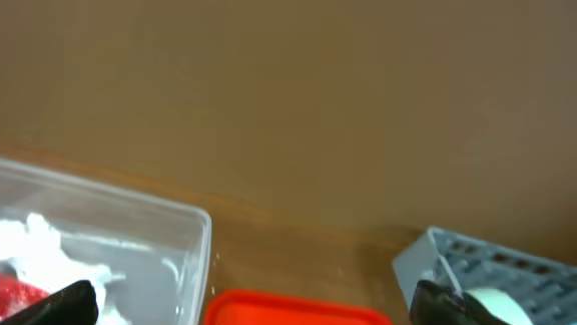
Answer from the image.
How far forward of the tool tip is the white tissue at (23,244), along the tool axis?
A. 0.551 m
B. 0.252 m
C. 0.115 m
B. 0.252 m
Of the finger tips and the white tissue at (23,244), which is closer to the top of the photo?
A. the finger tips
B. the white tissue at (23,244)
B. the white tissue at (23,244)
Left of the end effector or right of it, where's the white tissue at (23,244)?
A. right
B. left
B. left
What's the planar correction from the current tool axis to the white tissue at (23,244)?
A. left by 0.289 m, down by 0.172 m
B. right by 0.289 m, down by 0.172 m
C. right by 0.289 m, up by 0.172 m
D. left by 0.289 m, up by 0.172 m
A. left by 0.289 m, down by 0.172 m
